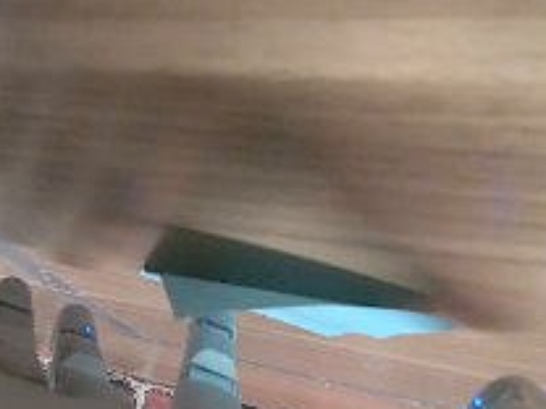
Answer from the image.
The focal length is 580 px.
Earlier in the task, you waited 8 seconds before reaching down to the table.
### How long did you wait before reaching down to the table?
I waited 8 seconds.

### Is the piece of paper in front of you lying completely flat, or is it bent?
It is bent, with part of it folded up off the surface.

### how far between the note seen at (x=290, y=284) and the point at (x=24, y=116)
9.0 centimeters

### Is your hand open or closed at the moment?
My hand is open, with the fingers spread apart.

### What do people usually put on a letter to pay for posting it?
A postage stamp

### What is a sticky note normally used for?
It is normally used for writing short reminders or messages and sticking them somewhere visible.

